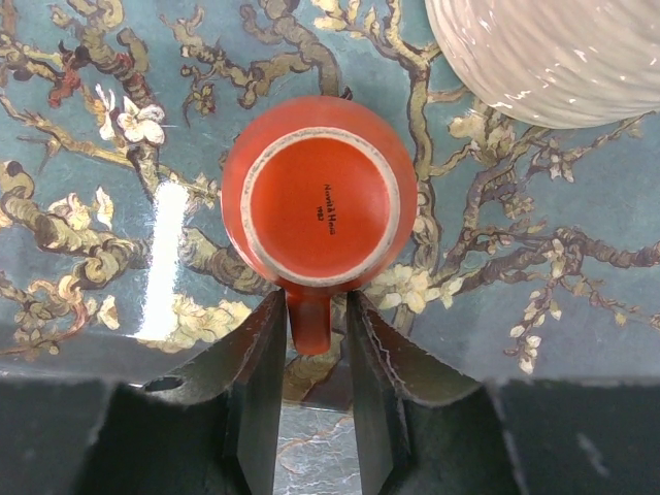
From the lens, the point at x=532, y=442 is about 0.031 m away.
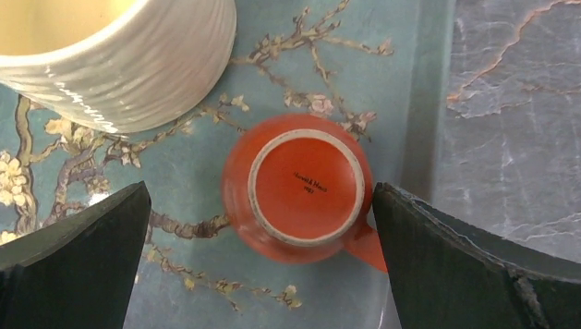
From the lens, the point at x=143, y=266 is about 0.180 m away.
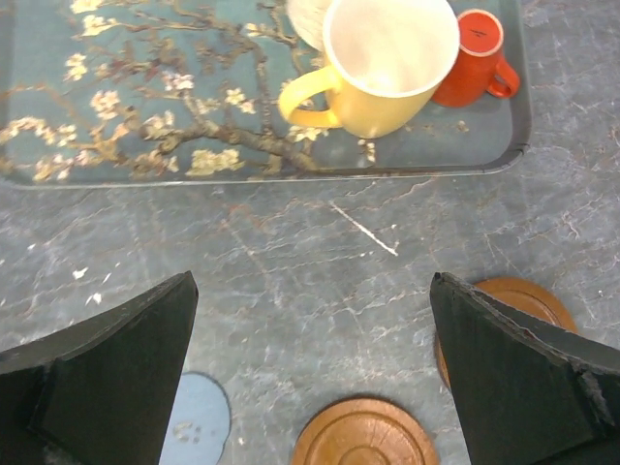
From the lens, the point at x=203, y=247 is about 0.339 m away.
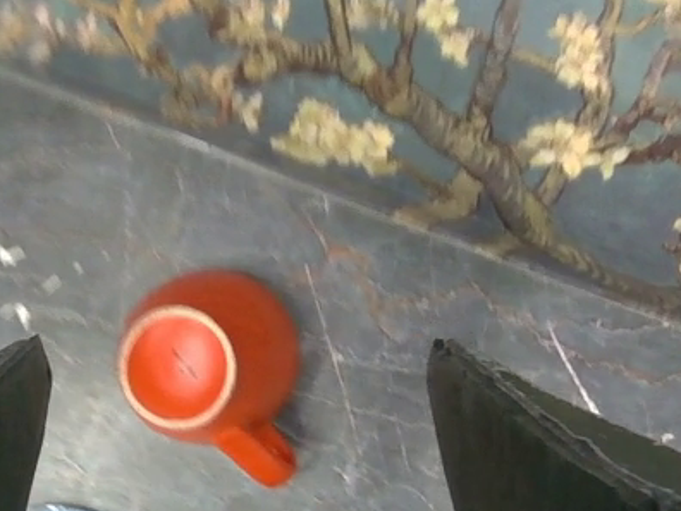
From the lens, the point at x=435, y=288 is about 0.279 m away.
